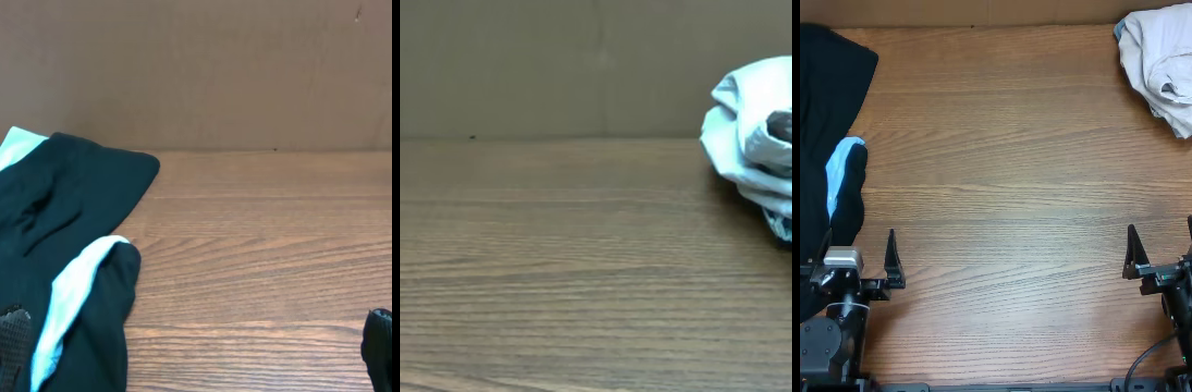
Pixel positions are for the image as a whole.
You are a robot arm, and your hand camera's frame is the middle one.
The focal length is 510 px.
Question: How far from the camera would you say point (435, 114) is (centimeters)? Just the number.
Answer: 67.1

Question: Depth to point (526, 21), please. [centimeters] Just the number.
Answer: 57.5

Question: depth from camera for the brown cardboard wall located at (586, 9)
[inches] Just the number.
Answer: 21.9

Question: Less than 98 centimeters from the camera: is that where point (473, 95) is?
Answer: yep

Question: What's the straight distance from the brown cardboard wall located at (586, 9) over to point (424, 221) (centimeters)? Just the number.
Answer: 28.4

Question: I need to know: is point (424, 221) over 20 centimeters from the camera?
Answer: yep

